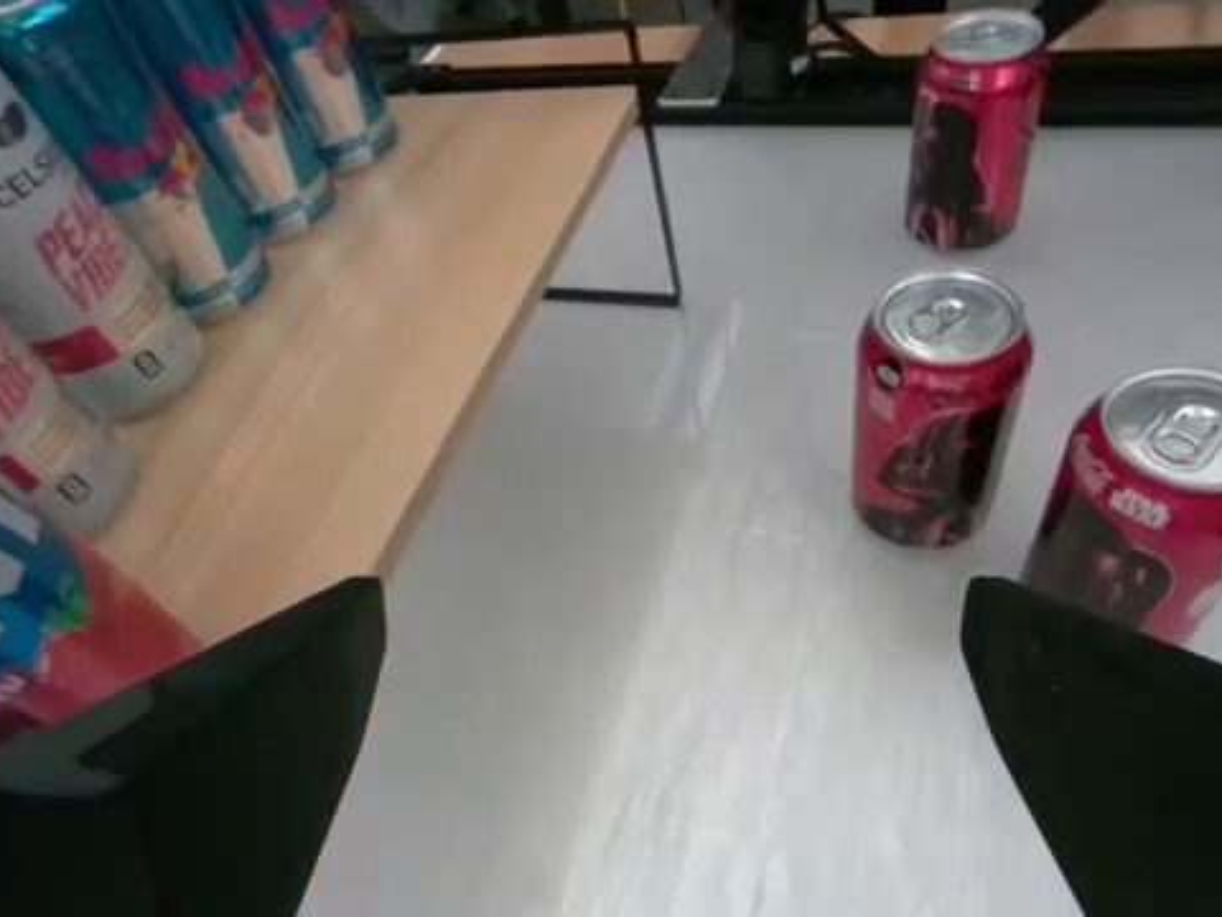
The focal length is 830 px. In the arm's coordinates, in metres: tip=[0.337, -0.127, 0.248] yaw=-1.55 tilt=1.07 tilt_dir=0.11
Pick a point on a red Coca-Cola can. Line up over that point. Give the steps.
Red Coca-Cola can: pixel (1179, 469)
Going straight down, the gripper lands: below the image
Offset right in the image ~ 0.154 m
Offset up in the image ~ 0.107 m
Image right, in the arm's axes = (cos(yaw), sin(yaw)) = (cos(-1.55), sin(-1.55)) = (0.021, -1.000)
Image up, in the arm's axes = (-sin(yaw), cos(yaw)) = (1.000, 0.021)
Move = offset right * image right + offset up * image up = 0.154 * (0.021, -1.000) + 0.107 * (1.000, 0.021) = (0.110, -0.152) m
Target = tip + move = (0.337, -0.127) + (0.110, -0.152) = (0.447, -0.279) m
Distance to move = sqrt(0.110**2 + (-0.152)**2) = 0.188 m
Lined up before moving (within 0.02 m)? 0.188 >= 0.02, so no
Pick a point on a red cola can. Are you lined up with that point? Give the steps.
Red cola can: pixel (981, 77)
Going straight down, the gripper lands: below the image
Offset right in the image ~ 0.176 m
Offset up in the image ~ 0.373 m
Image right, in the arm's axes = (cos(yaw), sin(yaw)) = (cos(-1.55), sin(-1.55)) = (0.021, -1.000)
Image up, in the arm's axes = (-sin(yaw), cos(yaw)) = (1.000, 0.021)
Move = offset right * image right + offset up * image up = 0.176 * (0.021, -1.000) + 0.373 * (1.000, 0.021) = (0.377, -0.168) m
Target = tip + move = (0.337, -0.127) + (0.377, -0.168) = (0.714, -0.295) m
Distance to move = sqrt(0.377**2 + (-0.168)**2) = 0.413 m
Lined up (within 0.02 m)? 0.413 >= 0.02, so no
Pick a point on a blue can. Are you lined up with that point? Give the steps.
Blue can: pixel (54, 39)
Going straight down, the gripper lands: below the image
Offset right in the image ~ -0.191 m
Offset up in the image ~ 0.232 m
Image right, in the arm's axes = (cos(yaw), sin(yaw)) = (cos(-1.55), sin(-1.55)) = (0.021, -1.000)
Image up, in the arm's axes = (-sin(yaw), cos(yaw)) = (1.000, 0.021)
Move = offset right * image right + offset up * image up = -0.191 * (0.021, -1.000) + 0.232 * (1.000, 0.021) = (0.228, 0.196) m
Target = tip + move = (0.337, -0.127) + (0.228, 0.196) = (0.565, 0.069) m
Distance to move = sqrt(0.228**2 + 0.196**2) = 0.301 m
Lined up (within 0.02 m)? 0.301 >= 0.02, so no
